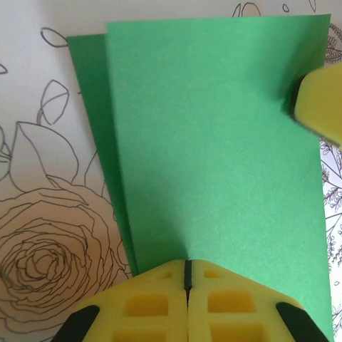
I'm the arm. In my wrist camera, how far is the paper at 215,156 above or below where I'm pointing?
[a] down by 3.8 cm
[b] up by 3.8 cm
b

How far is the paper at 215,156 in front of your fingers, counting only the direction they point?
[a] 4.0 cm
[b] 2.1 cm
[c] 1.1 cm
[d] 7.6 cm
c

What lateral correction lines the TCP up with the paper at 215,156?
Right by 0.9 cm.

